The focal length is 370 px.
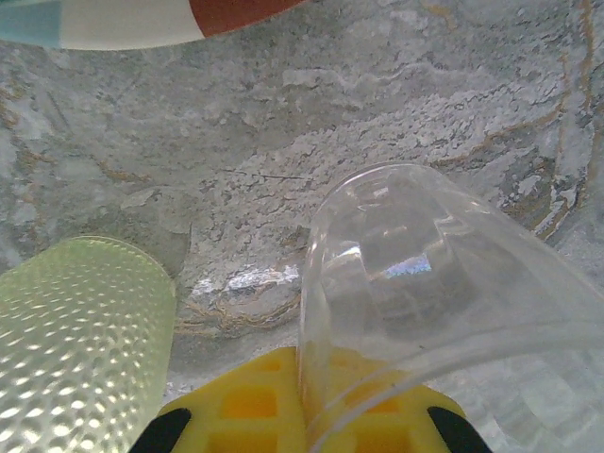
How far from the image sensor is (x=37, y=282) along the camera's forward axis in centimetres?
11.0

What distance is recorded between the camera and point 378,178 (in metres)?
0.131

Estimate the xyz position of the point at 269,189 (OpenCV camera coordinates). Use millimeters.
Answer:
(-12, -14, 133)

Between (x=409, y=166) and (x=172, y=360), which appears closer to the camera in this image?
(x=409, y=166)

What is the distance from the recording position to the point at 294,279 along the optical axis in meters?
0.152

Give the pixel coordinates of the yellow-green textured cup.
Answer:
(80, 341)

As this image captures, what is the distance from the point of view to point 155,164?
12.7 cm

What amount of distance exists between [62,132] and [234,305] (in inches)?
3.54

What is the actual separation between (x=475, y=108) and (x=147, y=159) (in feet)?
0.367

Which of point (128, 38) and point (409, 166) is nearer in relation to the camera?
point (128, 38)

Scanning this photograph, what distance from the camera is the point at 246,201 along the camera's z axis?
5.31 inches

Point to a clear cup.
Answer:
(444, 284)

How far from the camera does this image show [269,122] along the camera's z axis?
0.122 m

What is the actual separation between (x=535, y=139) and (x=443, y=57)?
0.045 metres

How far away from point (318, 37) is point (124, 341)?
10.7 centimetres

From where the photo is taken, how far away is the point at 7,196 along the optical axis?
0.131 metres

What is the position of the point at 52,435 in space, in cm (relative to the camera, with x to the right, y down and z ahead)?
(-5.5, 4.6, 8.0)

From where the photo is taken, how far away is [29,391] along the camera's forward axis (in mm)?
82

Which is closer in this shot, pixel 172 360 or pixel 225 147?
pixel 225 147
